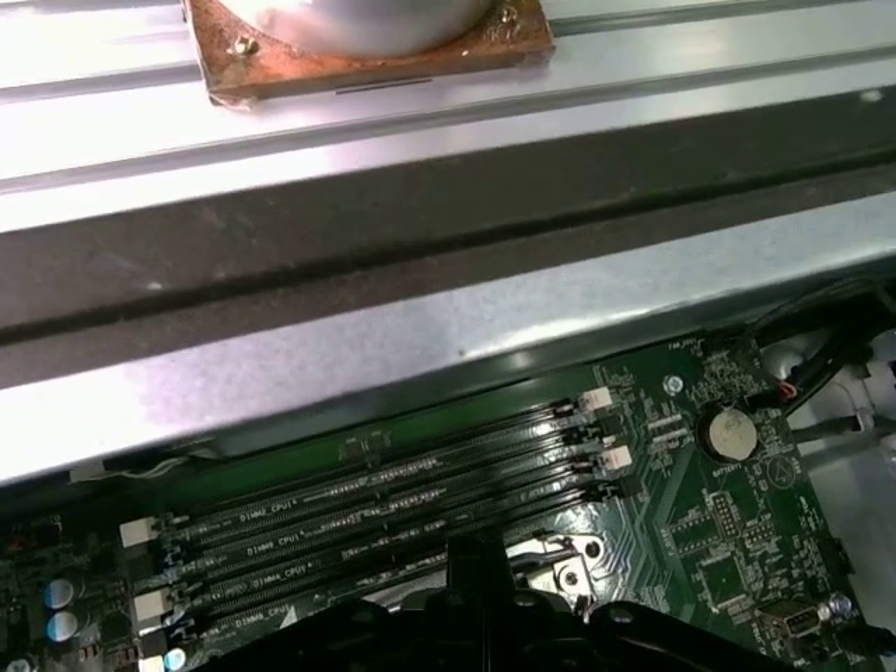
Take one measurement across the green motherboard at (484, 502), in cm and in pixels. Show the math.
Real span ≈ 26.4 cm
Edges: (77, 504), (817, 502)
Span in the image = sqrt((817 - 77)^2 + (504 - 502)^2) = 740 px
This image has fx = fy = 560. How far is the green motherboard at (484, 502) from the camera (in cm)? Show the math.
Depth = focal length * real span / span in the image = 560 * 26.4 / 740 = 20.0 cm
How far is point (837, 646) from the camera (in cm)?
20.2
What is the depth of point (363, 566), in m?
0.18
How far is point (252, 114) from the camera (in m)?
0.23
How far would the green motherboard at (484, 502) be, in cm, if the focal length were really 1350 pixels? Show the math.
Depth = focal length * real span / span in the image = 1350 * 26.4 / 740 = 48.2 cm
